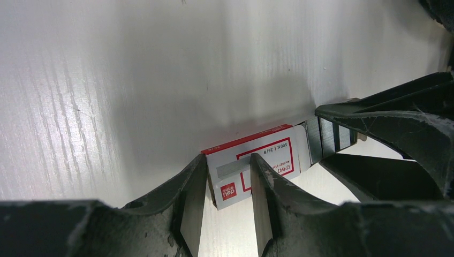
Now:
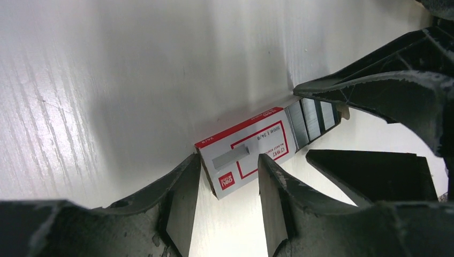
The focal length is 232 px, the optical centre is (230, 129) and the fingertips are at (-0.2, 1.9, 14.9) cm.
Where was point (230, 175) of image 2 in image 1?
[232, 186]
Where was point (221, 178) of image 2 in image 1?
[223, 188]
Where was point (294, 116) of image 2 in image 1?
[310, 131]
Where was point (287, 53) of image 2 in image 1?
[306, 70]
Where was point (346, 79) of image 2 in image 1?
[368, 109]
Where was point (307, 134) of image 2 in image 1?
[321, 150]
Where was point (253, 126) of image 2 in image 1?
[260, 140]
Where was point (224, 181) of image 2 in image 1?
[225, 191]
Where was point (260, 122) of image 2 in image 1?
[268, 137]
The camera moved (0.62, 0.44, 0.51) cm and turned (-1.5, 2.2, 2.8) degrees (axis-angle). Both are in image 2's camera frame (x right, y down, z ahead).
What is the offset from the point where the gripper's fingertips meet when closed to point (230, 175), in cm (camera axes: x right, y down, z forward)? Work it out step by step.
Match in image 1: (232, 186)
Lens distortion: small
With the camera's turn undone = (232, 186) rotated by (1.5, -2.2, -2.8) degrees = (226, 180)
Parallax in y = 180 - 175 = 5 px, too small to triangulate
Estimated depth ~ 15.2 cm
Right of the camera = (x - centre x) * depth / focal length = (230 - 230) * 15.2 / 232 = 0.0 cm
Down from the camera = (y - centre y) * depth / focal length = (175 - 129) * 15.2 / 232 = 3.0 cm
From the fingertips = (right, down, depth) - fingertips = (0.0, 3.0, 15.2) - (-0.2, 1.9, 14.9) = (0.2, 1.1, 0.3) cm
Would the fingertips close on that exact spot? yes
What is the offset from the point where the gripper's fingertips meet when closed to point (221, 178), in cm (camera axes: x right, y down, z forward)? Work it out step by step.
Match in image 1: (223, 188)
Lens distortion: small
With the camera's turn undone = (223, 188) rotated by (1.5, -2.2, -2.8) degrees = (217, 182)
Parallax in x = 217 - 221 = -4 px, too small to triangulate
Estimated depth ~ 15.0 cm
Right of the camera = (x - centre x) * depth / focal length = (221 - 230) * 15.0 / 232 = -0.6 cm
Down from the camera = (y - centre y) * depth / focal length = (178 - 129) * 15.0 / 232 = 3.2 cm
From the fingertips = (right, down, depth) - fingertips = (-0.6, 3.2, 15.0) - (-0.2, 1.9, 14.9) = (-0.4, 1.3, 0.1) cm
Would the fingertips close on that exact spot? yes
